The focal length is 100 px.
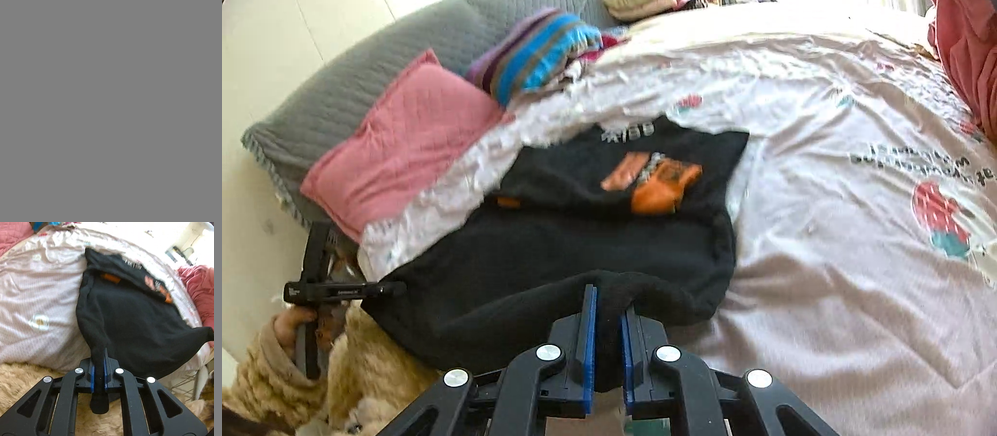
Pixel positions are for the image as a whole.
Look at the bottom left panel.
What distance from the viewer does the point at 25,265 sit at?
0.17 meters

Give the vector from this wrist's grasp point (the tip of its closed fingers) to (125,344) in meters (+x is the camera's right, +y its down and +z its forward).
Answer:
(0.041, -0.008, 0.028)

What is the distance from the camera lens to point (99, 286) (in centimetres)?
21.1

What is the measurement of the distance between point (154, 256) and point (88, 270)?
2.687ft

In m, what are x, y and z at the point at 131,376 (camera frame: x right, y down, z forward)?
(0.019, 0.036, 0.071)

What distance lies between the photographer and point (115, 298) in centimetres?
20.0

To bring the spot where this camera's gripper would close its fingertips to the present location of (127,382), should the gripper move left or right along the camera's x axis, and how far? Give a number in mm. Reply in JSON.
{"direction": "right", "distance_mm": 26}

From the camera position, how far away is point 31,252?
192 mm

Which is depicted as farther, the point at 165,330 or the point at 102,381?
the point at 165,330

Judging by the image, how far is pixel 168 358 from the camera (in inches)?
6.13

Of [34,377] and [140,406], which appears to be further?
[34,377]

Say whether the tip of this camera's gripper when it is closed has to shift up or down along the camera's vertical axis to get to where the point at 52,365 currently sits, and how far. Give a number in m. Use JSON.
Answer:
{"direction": "down", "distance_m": 0.020}

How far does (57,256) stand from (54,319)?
251 mm

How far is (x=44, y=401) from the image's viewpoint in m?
0.04

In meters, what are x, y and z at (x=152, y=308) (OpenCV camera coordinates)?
(0.128, -0.057, 0.261)

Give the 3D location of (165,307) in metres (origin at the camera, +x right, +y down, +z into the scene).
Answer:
(0.203, -0.073, 0.304)

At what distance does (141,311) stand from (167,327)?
3.71 inches

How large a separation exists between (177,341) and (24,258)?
49.0 cm

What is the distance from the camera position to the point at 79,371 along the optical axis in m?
0.07

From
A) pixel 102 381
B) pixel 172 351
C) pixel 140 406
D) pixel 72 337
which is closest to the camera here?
pixel 140 406

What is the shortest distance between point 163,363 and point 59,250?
1.464 ft

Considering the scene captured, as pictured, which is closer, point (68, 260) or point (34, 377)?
point (34, 377)

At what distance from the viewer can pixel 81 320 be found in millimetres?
134

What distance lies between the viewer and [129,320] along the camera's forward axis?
19.0 cm

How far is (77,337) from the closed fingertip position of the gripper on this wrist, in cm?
4.0

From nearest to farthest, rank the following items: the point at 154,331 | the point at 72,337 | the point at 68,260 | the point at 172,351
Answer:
1. the point at 72,337
2. the point at 172,351
3. the point at 154,331
4. the point at 68,260

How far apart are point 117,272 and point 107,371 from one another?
0.26 meters
